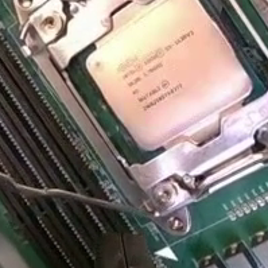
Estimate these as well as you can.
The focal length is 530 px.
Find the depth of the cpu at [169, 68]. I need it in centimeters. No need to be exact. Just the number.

17

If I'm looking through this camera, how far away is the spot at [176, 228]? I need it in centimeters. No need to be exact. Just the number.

19

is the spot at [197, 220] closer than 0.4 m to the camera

Yes.

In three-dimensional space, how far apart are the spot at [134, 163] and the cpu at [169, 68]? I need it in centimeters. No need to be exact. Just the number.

4

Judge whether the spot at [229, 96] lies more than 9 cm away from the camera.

Yes.

